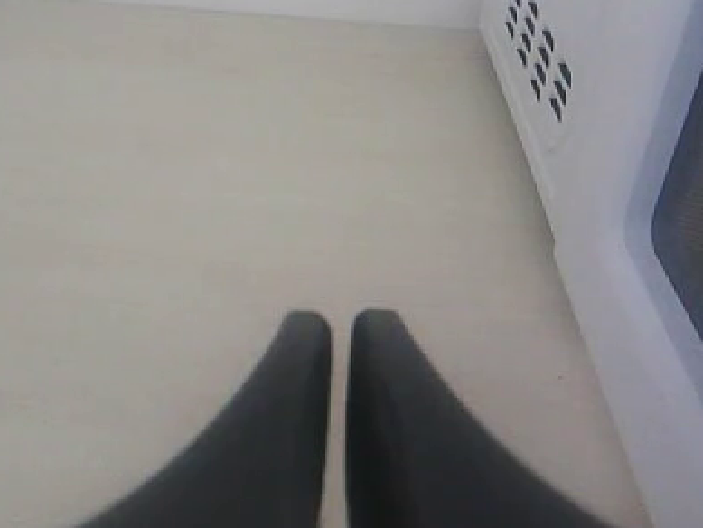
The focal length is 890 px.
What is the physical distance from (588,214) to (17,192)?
0.922ft

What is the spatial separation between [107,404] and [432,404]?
11.16 inches

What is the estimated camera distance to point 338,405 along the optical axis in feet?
0.367

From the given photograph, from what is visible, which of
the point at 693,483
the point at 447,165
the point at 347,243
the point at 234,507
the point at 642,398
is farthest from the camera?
the point at 447,165

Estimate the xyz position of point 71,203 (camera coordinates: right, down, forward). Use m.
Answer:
(-0.141, -0.031, 0.450)

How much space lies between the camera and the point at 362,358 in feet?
0.336

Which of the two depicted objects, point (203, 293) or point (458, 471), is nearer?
point (458, 471)

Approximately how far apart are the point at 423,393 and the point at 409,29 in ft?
1.931

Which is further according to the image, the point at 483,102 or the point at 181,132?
the point at 483,102

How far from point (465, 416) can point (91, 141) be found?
0.443 metres

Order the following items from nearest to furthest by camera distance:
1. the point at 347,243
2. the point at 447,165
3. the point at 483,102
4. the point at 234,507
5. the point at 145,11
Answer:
the point at 234,507
the point at 347,243
the point at 447,165
the point at 483,102
the point at 145,11

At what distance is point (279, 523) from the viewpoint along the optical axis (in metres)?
0.068

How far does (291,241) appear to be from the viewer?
1.448 feet

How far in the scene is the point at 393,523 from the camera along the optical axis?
0.231 ft

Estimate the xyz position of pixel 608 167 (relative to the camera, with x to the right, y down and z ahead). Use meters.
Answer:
(0.107, -0.040, 0.370)

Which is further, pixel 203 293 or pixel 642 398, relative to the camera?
pixel 203 293

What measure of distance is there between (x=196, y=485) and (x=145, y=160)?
1.410 ft

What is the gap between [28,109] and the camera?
1.698 ft

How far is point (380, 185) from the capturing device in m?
0.485

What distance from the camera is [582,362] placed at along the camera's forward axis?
0.391 meters

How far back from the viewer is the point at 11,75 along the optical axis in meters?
0.546

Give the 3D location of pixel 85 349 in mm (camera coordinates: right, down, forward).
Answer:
(-109, 35, 374)
